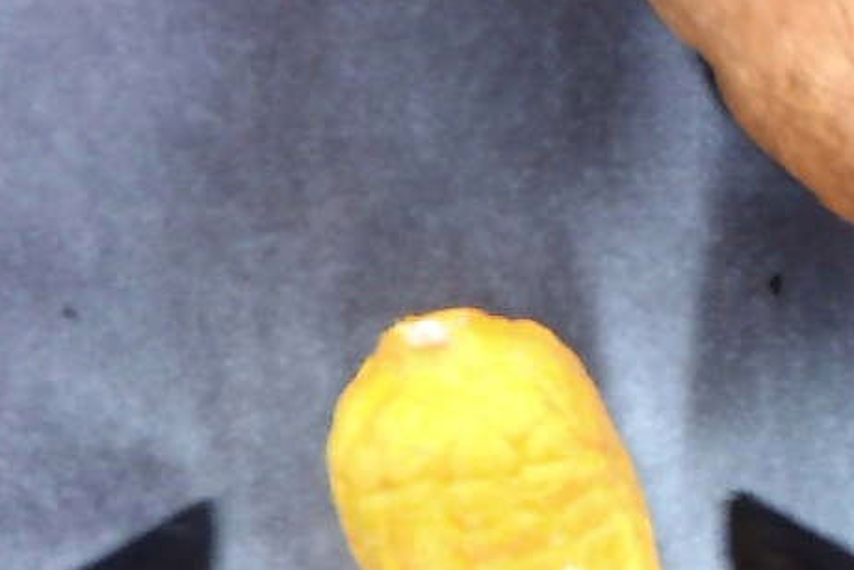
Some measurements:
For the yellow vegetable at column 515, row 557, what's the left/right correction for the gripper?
Right 0.006m.
